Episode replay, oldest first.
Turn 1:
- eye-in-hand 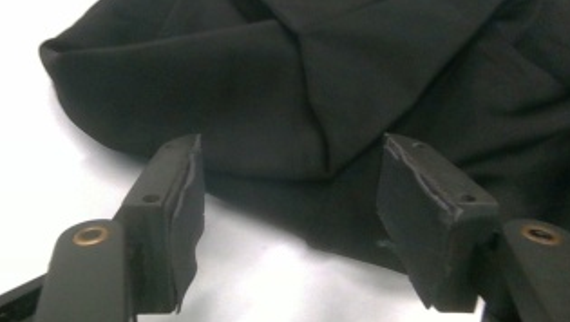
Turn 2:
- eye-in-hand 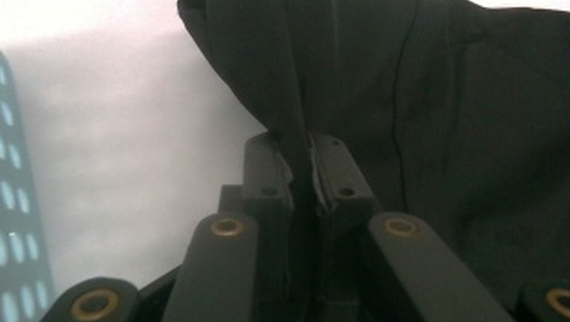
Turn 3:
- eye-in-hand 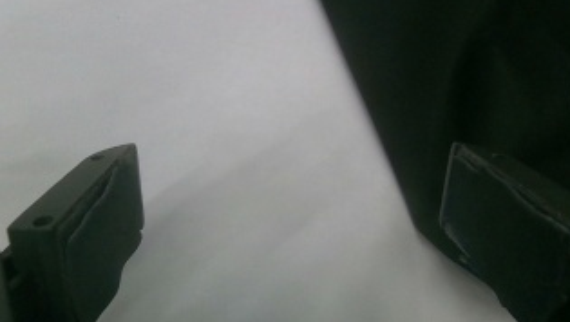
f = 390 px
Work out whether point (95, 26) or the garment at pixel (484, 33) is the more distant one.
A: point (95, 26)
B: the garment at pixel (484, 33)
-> B
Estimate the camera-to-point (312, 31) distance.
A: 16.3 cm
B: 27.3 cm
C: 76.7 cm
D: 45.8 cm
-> A
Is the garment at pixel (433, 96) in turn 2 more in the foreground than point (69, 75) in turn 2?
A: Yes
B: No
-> B
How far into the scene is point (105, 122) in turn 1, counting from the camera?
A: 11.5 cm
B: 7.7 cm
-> A
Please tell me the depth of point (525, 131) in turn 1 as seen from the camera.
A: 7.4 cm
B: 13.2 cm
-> B
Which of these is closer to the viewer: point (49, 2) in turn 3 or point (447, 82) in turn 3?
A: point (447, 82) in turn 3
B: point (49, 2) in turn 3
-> B
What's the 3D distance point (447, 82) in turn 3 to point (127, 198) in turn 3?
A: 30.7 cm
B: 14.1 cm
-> B
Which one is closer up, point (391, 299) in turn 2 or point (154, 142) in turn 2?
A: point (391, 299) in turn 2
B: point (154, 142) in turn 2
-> A
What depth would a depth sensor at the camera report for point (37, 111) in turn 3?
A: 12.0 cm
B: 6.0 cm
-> A
